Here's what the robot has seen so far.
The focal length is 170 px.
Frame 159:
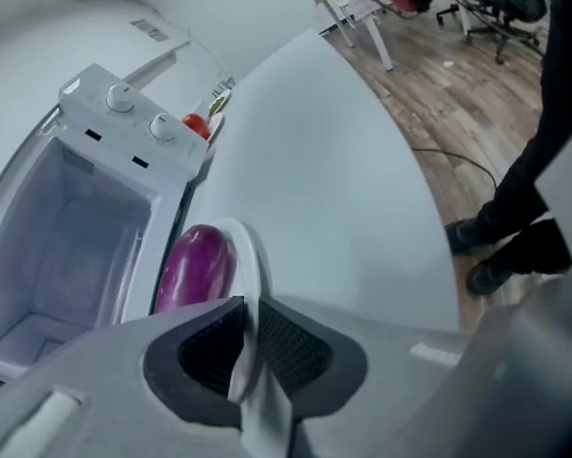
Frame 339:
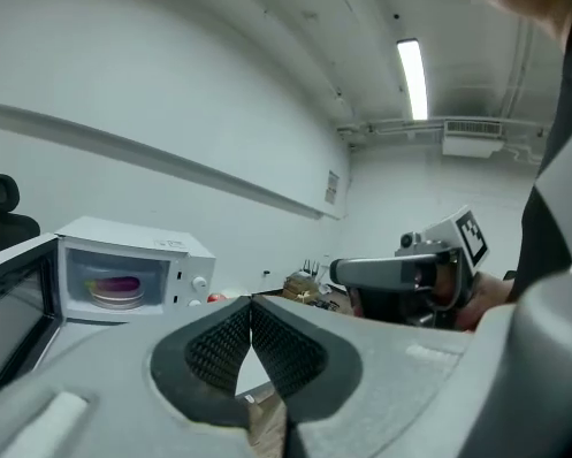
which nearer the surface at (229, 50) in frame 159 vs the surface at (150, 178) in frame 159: the surface at (150, 178) in frame 159
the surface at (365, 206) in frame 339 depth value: 3.454 m
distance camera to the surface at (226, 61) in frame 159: 2.134 m
